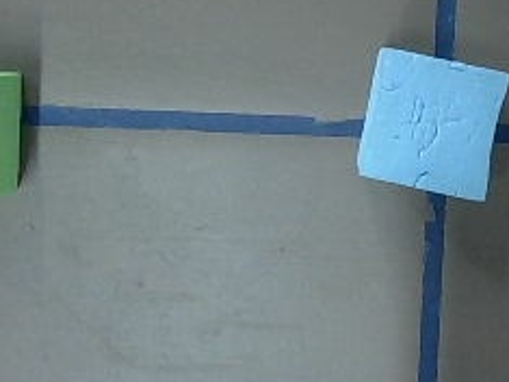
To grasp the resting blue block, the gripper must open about 60 mm.
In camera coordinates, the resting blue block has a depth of 460 mm.
